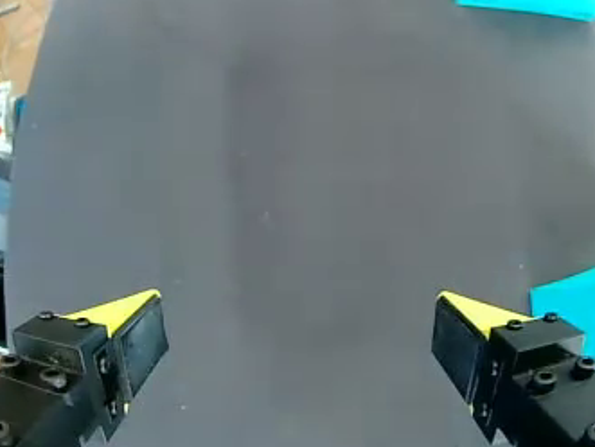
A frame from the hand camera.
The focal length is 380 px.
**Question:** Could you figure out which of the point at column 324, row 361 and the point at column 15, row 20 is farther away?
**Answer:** point at column 15, row 20

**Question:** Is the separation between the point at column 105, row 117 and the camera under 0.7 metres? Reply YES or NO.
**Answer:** YES

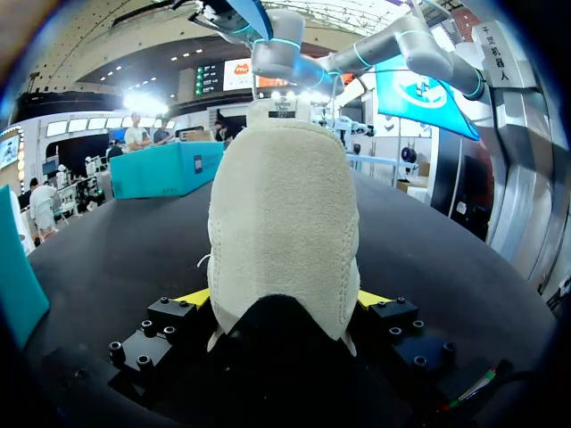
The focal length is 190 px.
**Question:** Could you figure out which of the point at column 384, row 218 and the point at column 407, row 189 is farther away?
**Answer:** point at column 407, row 189

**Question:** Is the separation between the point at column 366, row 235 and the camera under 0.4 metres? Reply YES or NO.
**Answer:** YES

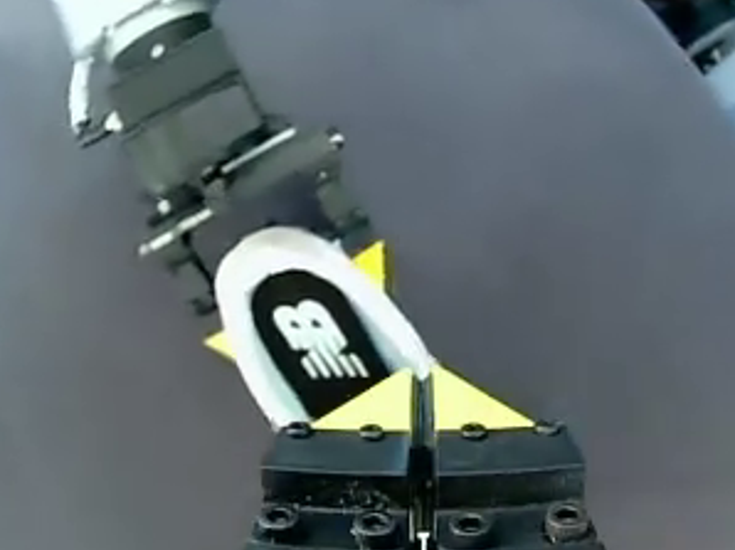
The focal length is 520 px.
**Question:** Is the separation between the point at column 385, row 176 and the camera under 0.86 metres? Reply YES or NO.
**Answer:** YES

